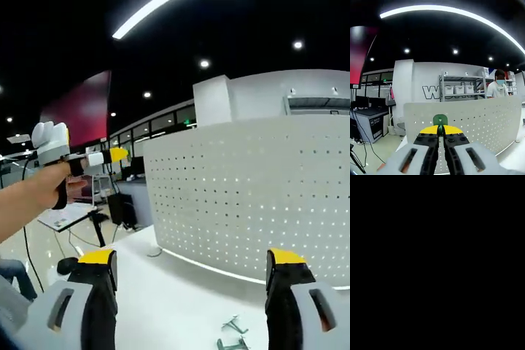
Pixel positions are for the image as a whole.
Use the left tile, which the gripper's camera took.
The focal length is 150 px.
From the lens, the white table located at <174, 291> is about 29.4 cm away.
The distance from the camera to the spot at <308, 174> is 18.6 cm.
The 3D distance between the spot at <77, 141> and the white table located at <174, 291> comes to 69.6 cm.
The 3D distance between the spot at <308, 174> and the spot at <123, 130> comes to 594.1 cm.
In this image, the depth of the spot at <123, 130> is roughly 544.6 cm.
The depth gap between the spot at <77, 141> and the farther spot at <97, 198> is 374.0 cm.
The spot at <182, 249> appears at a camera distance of 42.6 cm.
